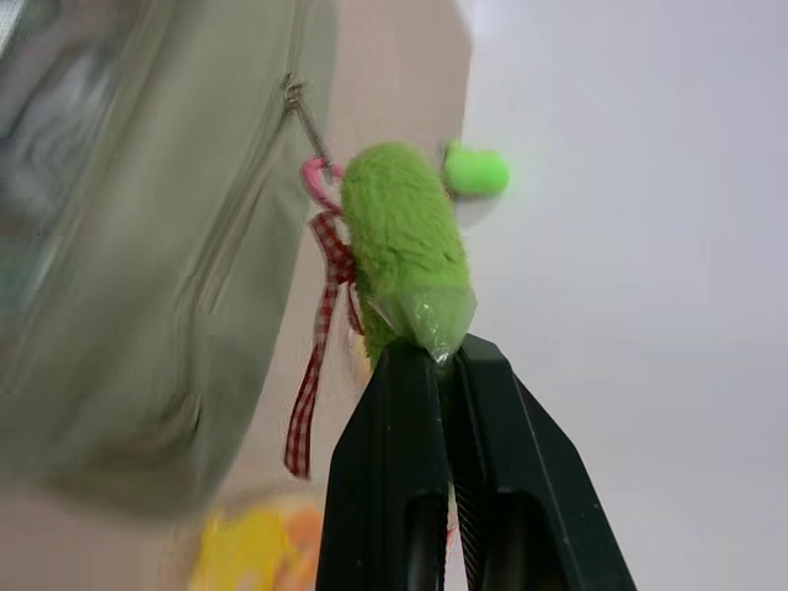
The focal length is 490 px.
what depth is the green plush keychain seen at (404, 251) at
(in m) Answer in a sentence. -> Measured from the camera, the green plush keychain seen at (404, 251) is 0.096 m away.
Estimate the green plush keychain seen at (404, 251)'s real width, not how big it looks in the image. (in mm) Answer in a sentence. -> A grasp on the green plush keychain seen at (404, 251) requires a jaw opening of about 23 mm.
